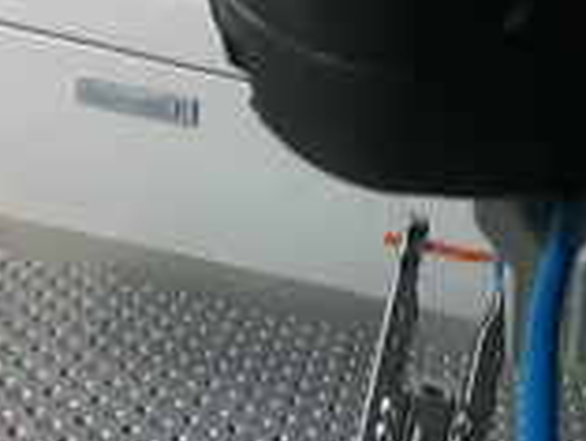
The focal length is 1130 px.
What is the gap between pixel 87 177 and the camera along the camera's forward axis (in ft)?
3.838

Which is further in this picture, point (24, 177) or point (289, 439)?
point (24, 177)

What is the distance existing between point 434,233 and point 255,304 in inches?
19.33

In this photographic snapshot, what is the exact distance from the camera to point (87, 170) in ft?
3.832

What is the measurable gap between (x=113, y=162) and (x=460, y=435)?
916mm

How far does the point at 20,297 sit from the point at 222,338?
10.3cm

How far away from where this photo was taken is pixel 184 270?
684mm

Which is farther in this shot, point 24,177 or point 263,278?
point 24,177

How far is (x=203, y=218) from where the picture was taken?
1162 mm

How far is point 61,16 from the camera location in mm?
1168

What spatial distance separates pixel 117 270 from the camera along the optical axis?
66.6cm

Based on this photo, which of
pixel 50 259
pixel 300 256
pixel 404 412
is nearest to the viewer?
pixel 404 412

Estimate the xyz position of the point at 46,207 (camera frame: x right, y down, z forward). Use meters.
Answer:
(-0.240, -0.011, 1.181)

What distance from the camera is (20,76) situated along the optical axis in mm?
1160

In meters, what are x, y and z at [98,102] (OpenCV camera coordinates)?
(-0.184, -0.112, 1.155)

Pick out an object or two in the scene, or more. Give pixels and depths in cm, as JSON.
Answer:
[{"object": "clip", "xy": [416, 416], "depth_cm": 27.9}]

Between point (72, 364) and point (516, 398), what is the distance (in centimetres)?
22.5

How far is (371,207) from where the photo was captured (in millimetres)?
1137
